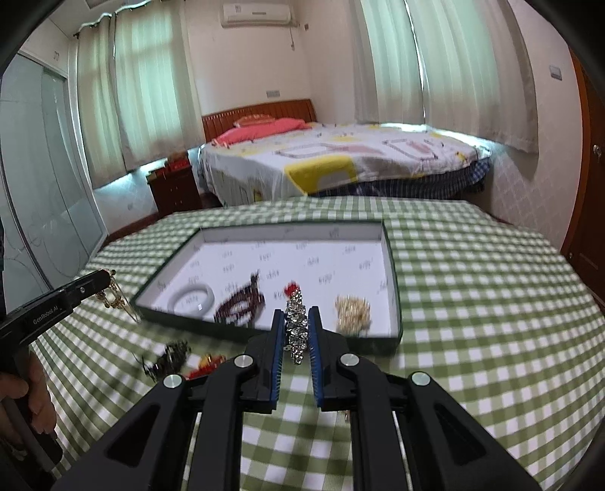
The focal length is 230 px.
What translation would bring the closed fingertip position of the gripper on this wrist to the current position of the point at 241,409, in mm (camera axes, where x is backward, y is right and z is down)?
(71, -17, 9)

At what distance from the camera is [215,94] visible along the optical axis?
1.99 meters

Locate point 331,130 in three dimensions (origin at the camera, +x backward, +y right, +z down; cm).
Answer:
(-155.0, 28.1, -98.2)

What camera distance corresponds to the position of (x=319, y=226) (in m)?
0.36

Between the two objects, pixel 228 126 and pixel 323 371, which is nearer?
pixel 323 371

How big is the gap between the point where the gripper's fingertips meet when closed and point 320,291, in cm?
15.3

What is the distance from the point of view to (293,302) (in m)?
0.14

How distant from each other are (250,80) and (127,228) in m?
2.23

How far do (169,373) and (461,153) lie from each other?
1.44 metres

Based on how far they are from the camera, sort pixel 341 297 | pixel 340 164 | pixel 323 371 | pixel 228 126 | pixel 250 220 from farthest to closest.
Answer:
pixel 228 126 → pixel 340 164 → pixel 250 220 → pixel 341 297 → pixel 323 371

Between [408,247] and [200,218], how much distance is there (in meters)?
0.48

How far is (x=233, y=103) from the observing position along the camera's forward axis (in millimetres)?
2126

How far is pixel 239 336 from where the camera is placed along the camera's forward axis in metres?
0.22

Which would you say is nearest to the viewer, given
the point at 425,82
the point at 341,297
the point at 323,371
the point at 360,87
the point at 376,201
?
the point at 323,371

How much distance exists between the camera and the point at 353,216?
41.8cm

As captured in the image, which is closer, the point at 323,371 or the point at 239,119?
the point at 323,371

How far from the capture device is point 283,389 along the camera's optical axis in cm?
18.3

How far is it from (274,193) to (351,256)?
376mm

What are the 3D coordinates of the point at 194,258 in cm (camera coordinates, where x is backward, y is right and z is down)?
(-38.8, -17.8, -0.1)

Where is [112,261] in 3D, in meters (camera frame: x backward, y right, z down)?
(-0.461, -0.471, 0.004)

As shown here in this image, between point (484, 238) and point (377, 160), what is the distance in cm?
46.2

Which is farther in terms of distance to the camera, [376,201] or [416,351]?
[376,201]

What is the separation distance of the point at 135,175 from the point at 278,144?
1849 millimetres

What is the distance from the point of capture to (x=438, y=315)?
21.7cm

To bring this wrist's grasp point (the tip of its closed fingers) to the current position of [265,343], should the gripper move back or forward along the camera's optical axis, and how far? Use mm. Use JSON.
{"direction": "back", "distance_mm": 40}

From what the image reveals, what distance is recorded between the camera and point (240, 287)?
1.010 feet

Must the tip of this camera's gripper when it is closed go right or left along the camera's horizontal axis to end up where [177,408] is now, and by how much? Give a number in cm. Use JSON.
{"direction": "left", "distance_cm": 3.5}
